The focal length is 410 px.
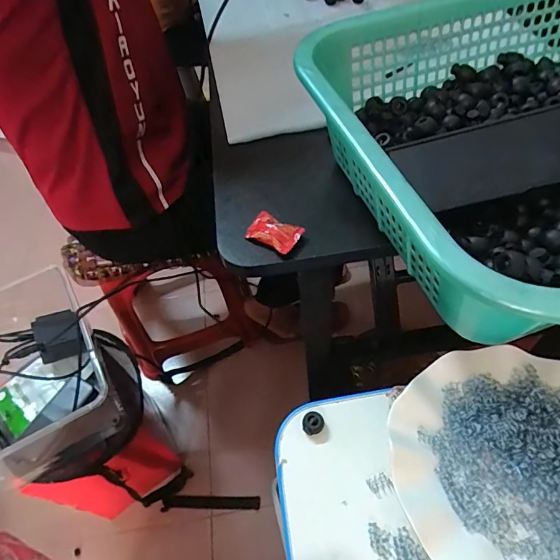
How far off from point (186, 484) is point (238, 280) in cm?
47.7

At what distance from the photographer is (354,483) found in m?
0.318

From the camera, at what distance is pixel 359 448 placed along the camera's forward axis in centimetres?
33.2

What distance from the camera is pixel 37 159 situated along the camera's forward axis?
625mm

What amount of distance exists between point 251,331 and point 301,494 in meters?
0.778

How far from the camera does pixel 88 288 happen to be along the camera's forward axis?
776mm

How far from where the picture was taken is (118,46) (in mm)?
505

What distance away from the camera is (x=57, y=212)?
0.668 meters

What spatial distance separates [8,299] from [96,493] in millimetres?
474

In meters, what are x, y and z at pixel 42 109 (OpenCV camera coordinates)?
(-0.307, -0.221, 0.532)

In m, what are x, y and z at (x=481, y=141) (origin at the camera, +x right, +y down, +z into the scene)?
(0.157, -0.108, 0.320)

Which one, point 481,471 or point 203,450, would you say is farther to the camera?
point 203,450

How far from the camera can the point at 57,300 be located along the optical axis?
752 millimetres

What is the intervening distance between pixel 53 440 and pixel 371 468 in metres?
0.539

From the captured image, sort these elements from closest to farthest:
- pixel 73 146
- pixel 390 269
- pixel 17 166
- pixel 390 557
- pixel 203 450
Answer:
pixel 390 557 < pixel 390 269 < pixel 73 146 < pixel 203 450 < pixel 17 166

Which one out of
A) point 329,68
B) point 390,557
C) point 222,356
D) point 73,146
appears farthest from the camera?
point 222,356

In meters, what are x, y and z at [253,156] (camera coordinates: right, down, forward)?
(-0.027, -0.128, 0.424)

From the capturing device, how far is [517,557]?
27.5 cm

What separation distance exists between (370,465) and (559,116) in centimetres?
30.7

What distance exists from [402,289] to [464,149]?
217 mm

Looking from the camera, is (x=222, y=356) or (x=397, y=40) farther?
(x=222, y=356)

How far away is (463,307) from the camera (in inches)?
10.02

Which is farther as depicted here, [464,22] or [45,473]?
[45,473]
